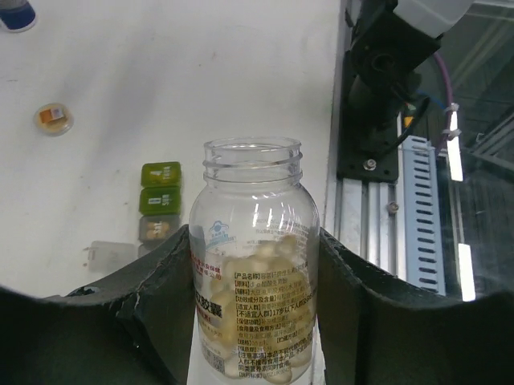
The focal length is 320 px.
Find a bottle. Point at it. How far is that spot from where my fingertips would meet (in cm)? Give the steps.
Where the fingertips would meet: pixel (257, 233), depth ≈ 14.9 cm
Bottle: pixel (254, 220), depth ≈ 10.1 cm
Ahead = object depth − fingertip depth = 10.1 − 14.9 = -4.8 cm
Right of the fingertips ≈ -0.1 cm
Down from the fingertips ≈ -1.0 cm
Straight-line distance = √(ahead² + right² + down²) = √((-4.8)² + (-0.1)² + (-1.0)²) = 4.9 cm
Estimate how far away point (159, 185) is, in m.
0.32
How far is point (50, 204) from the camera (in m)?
0.34
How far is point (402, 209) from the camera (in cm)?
35.0
